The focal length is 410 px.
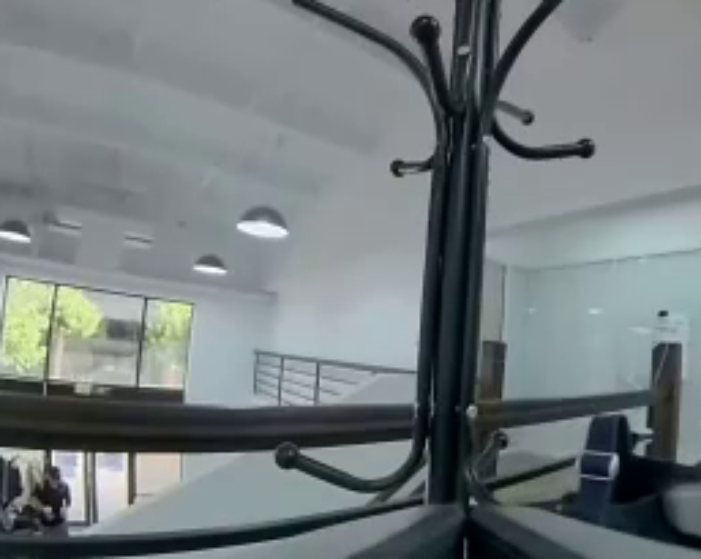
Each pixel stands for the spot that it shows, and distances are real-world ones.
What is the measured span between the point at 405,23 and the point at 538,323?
332.2cm

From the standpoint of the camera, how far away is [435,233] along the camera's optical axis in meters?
0.34

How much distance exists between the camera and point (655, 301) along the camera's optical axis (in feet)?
10.49

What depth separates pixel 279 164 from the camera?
499.6 cm

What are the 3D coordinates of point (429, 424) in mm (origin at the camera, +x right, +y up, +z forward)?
(61, -117, 316)

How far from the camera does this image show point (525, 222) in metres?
2.65

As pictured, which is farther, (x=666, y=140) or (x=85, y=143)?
(x=85, y=143)

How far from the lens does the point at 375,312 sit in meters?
4.46

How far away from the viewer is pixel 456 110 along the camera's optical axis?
0.34m

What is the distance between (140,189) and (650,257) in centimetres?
610.2

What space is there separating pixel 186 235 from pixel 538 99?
16.245 feet

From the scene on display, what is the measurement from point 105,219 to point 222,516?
16.364 feet

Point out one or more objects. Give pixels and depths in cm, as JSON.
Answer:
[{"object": "pole", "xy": [454, 203], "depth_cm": 33.4}]

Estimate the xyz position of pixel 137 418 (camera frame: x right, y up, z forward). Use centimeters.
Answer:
(-33.3, -20.7, 60.9)

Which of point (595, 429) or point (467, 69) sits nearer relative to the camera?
point (595, 429)

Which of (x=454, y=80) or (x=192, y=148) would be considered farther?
(x=192, y=148)

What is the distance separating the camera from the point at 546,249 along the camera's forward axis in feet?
13.04

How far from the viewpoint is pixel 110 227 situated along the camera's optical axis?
545.9cm
